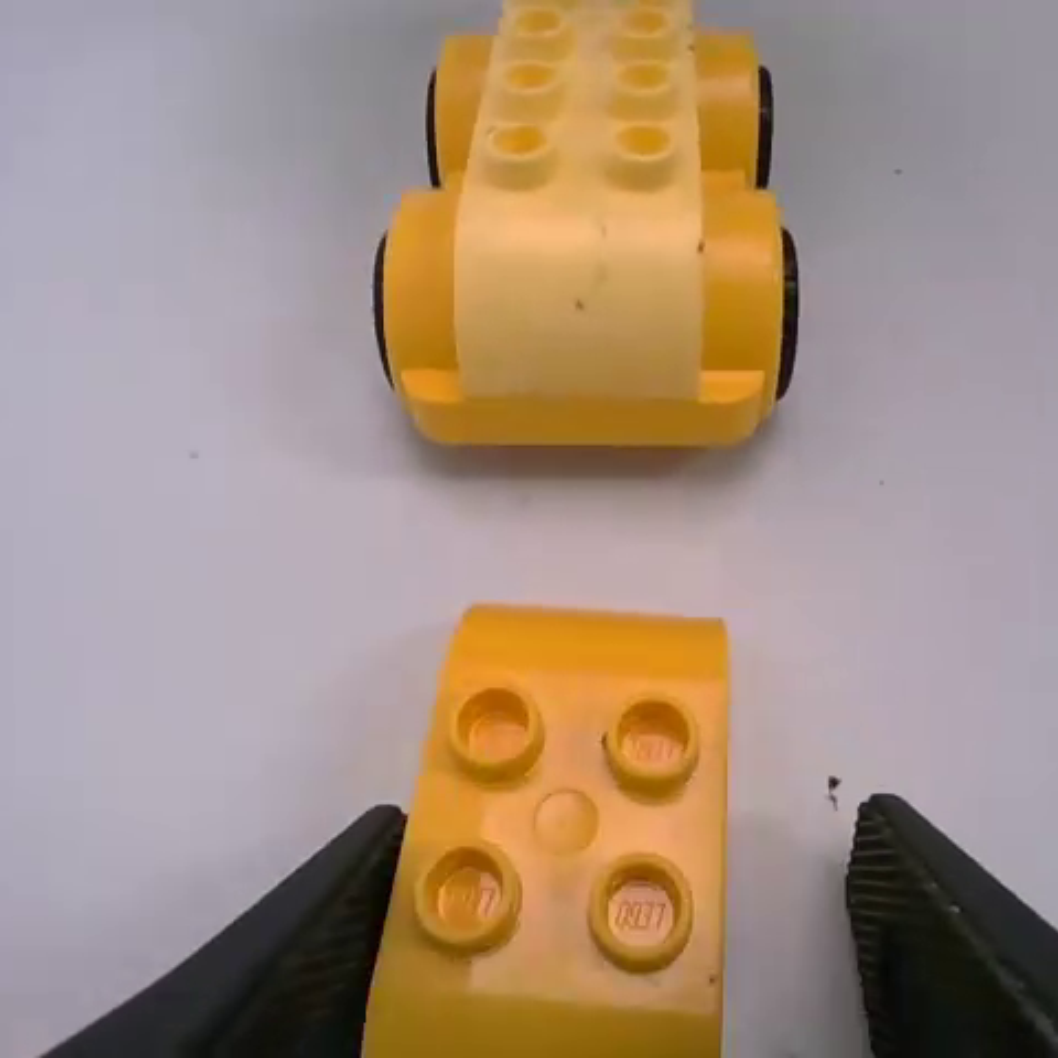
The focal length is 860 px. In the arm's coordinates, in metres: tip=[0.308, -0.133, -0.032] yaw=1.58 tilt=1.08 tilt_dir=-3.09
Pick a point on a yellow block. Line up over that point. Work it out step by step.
Yellow block: at (556, 931)
Where the gripper would land: (636, 849)
Offset right in the image: about -0.006 m
Offset up in the image: about -0.011 m
Image right, in the arm's axes = (cos(yaw), sin(yaw)) = (cos(1.58), sin(1.58)) = (-0.009, 1.000)
Image up, in the arm's axes = (-sin(yaw), cos(yaw)) = (-1.000, -0.009)
Move = offset right * image right + offset up * image up = -0.006 * (-0.009, 1.000) + (-0.011) * (-1.000, -0.009) = (0.011, -0.006) m
New position = tip + move = (0.308, -0.133) + (0.011, -0.006) = (0.319, -0.139) m
Distance to move = sqrt(0.011^2 + (-0.006)^2) = 0.013 m
Lined up already (within 0.02 m)? 0.013 < 0.02, so yes
